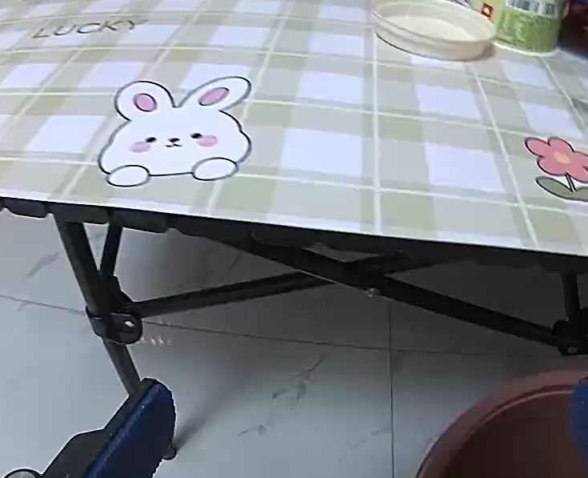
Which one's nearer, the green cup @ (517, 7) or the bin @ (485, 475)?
green cup
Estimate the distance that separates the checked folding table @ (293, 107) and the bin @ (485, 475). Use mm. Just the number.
353
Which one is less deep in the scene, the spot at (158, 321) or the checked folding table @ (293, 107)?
checked folding table @ (293, 107)
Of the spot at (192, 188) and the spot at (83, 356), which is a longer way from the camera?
spot at (83, 356)
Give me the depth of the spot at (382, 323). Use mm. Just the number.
748
